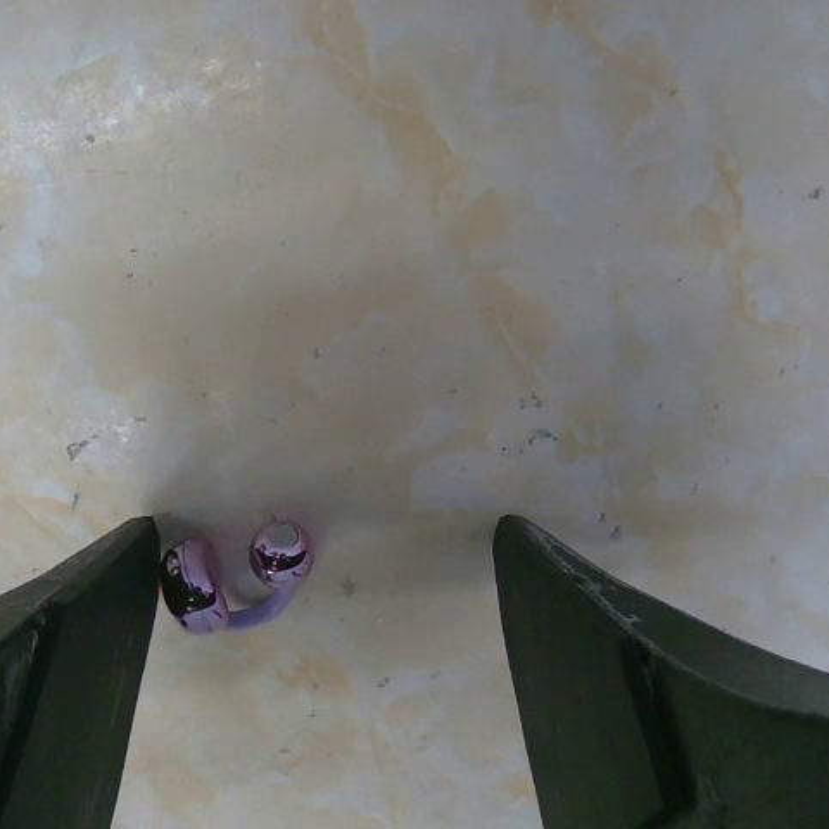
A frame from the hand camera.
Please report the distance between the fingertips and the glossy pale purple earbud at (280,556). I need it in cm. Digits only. 1.1
